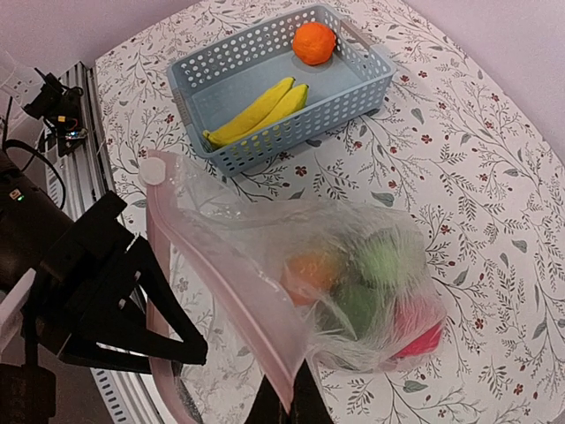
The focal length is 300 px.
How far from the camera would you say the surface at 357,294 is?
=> approximately 0.297 m
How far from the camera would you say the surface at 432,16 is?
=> approximately 0.501 m
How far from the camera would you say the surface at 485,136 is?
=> approximately 0.406 m
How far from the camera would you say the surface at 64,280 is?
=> approximately 0.104 m
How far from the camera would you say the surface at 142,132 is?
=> approximately 0.483 m
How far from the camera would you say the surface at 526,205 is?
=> approximately 0.360 m
